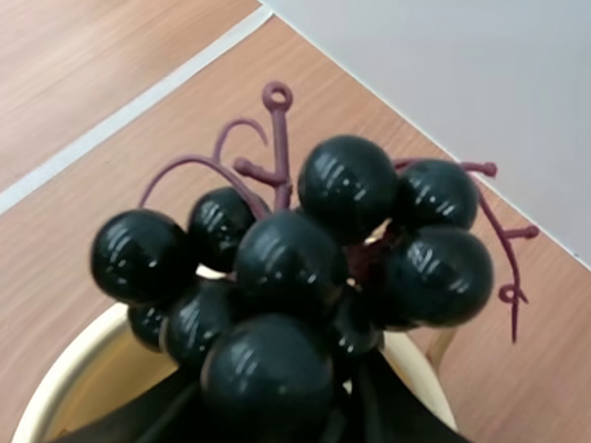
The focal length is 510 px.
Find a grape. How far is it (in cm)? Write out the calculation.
Location: (303, 266)
Edges: (246, 235), (338, 296)
Size in the image = sqrt((338 - 246)^2 + (296 - 235)^2) = 110 px
True size: about 2.1 cm
Depth = focal length * true size / size in the image = 510 * 2.1 / 110 = 9.7 cm
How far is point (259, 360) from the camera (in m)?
0.085
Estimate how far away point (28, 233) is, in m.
0.290
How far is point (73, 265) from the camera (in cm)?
28.4
